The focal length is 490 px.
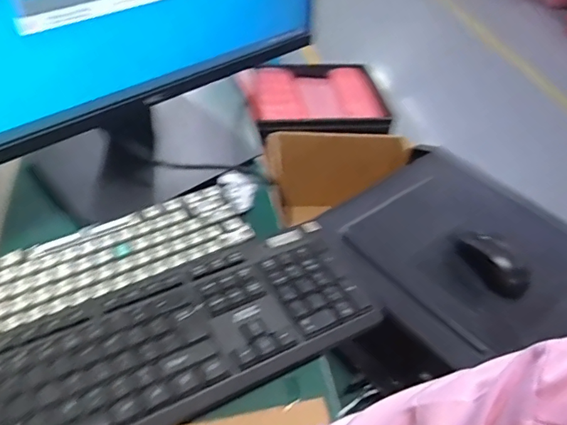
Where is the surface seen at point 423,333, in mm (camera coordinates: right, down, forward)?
(166, 143, 583)

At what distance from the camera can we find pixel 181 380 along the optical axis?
15.42 inches

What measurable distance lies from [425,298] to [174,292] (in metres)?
0.34

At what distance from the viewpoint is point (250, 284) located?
0.46m

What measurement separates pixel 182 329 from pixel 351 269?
27.0 centimetres

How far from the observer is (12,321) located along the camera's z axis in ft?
1.40

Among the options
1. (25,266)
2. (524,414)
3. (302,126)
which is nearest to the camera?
(524,414)

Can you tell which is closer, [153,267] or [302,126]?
[153,267]

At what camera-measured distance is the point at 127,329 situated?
16.17 inches

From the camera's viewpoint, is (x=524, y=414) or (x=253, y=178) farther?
(x=253, y=178)

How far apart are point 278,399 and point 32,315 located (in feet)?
0.75

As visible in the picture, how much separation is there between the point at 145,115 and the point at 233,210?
167 mm

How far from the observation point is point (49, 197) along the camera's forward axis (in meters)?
0.56

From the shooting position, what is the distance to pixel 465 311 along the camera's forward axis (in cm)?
61.1

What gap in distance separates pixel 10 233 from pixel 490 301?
567 mm

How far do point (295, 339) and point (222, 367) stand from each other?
2.58 inches

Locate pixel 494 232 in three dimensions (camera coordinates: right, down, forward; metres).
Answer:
(0.314, 0.030, 0.731)

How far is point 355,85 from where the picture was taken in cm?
175.1

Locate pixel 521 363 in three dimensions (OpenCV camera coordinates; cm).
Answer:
(9.7, 6.2, 19.9)

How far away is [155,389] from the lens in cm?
38.4

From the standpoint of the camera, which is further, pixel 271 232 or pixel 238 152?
pixel 238 152

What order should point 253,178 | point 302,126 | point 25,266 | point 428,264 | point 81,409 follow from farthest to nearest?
1. point 302,126
2. point 428,264
3. point 253,178
4. point 25,266
5. point 81,409

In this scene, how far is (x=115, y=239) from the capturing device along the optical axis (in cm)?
50.5
